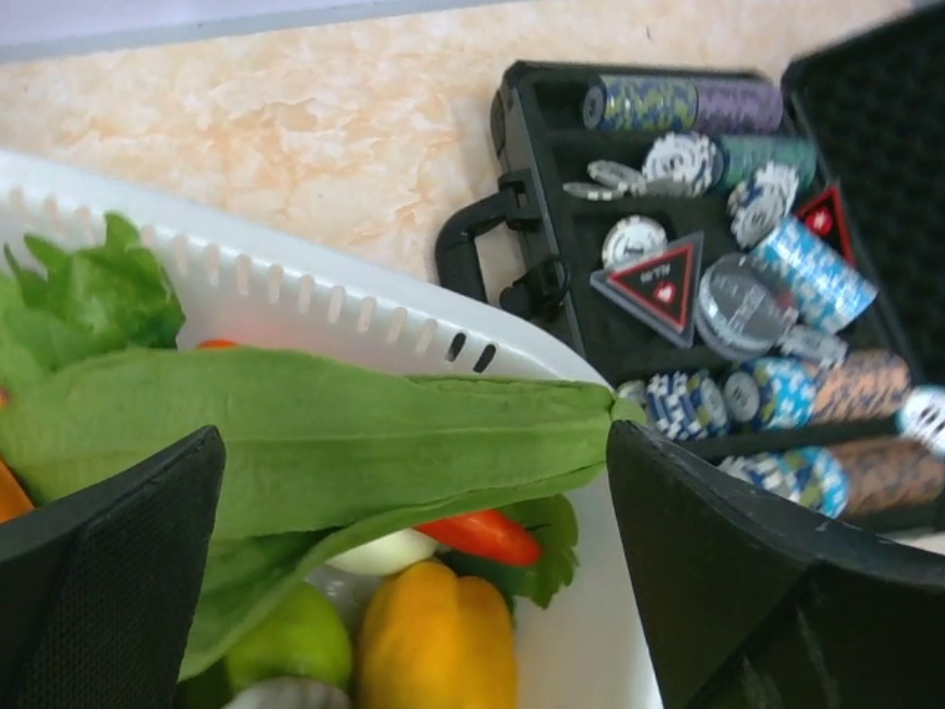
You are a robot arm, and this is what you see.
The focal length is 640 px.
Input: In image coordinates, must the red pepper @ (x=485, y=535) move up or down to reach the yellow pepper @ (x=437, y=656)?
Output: down
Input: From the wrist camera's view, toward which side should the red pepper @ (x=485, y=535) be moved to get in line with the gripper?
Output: left
